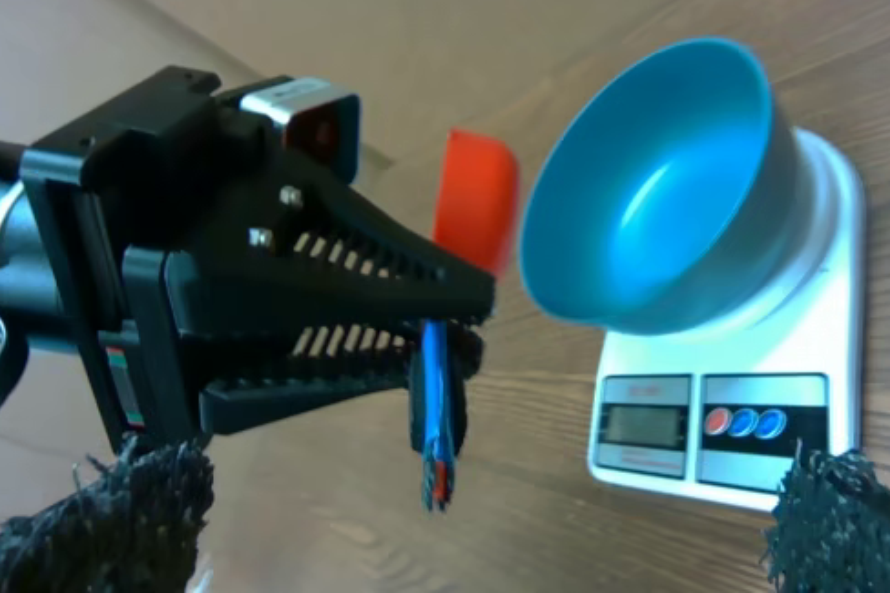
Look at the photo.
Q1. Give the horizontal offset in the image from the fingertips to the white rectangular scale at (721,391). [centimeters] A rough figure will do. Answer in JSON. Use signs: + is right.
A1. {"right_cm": 11}

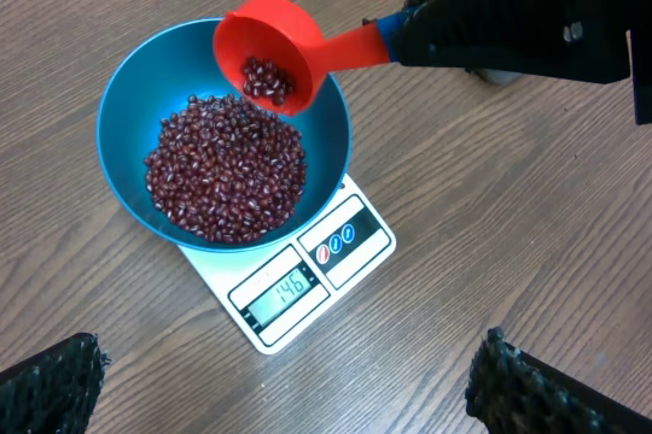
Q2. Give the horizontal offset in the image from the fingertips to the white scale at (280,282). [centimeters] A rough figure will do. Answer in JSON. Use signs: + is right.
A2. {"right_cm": -1}

